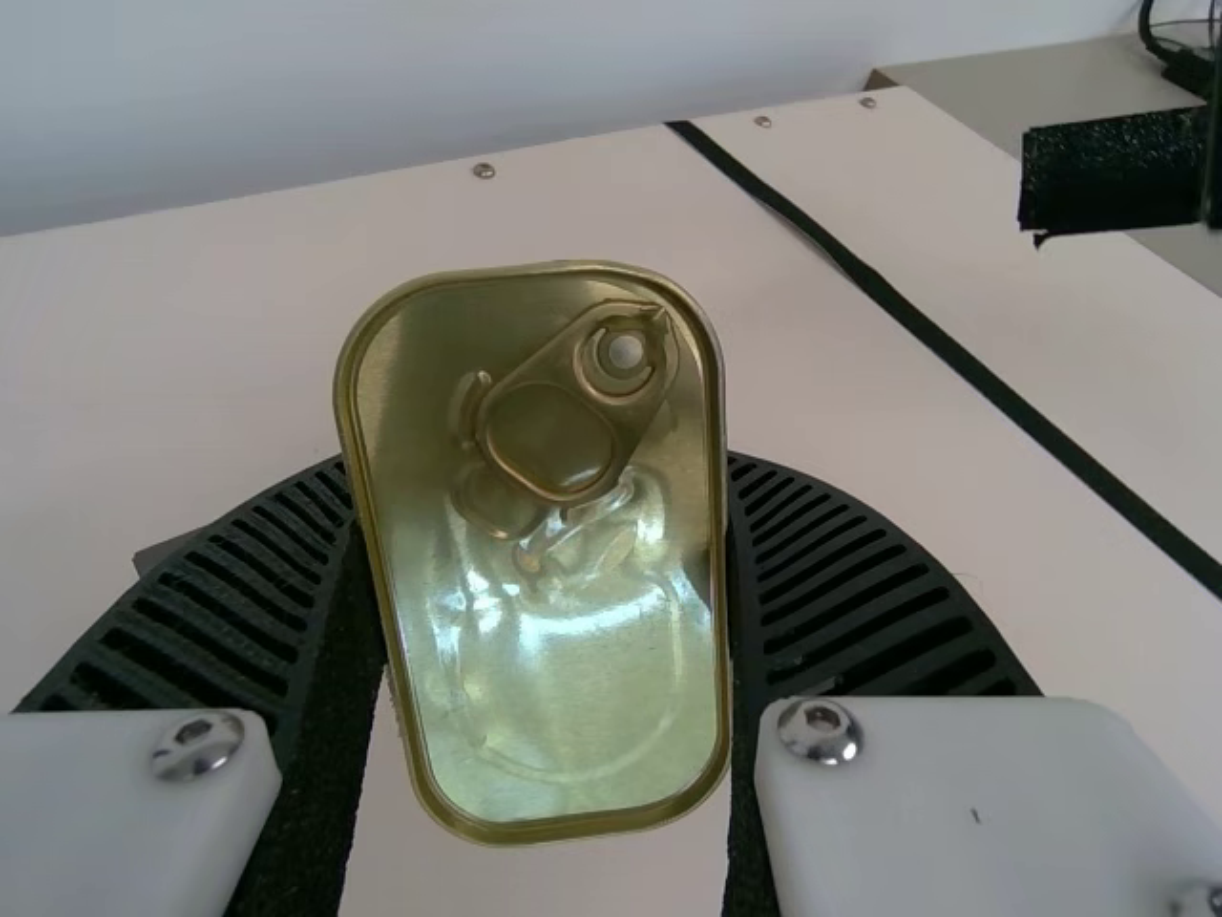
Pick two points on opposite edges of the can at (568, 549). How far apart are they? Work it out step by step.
True span ≈ 5.1 cm
Edge pixels: (373, 570), (724, 534)
Apparent span = √((724 - 373)² + (570 - 534)²) = 353 px
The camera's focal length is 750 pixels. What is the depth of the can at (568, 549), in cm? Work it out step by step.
Depth = focal length · true span / apparent span = 750 · 5.1 / 353 = 10.8 cm
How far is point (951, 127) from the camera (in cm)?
67.4
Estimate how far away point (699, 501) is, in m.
0.110
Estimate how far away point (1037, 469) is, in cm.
40.6
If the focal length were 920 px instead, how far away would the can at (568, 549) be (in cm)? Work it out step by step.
Depth = focal length · true span / apparent span = 920 · 5.1 / 353 = 13.3 cm
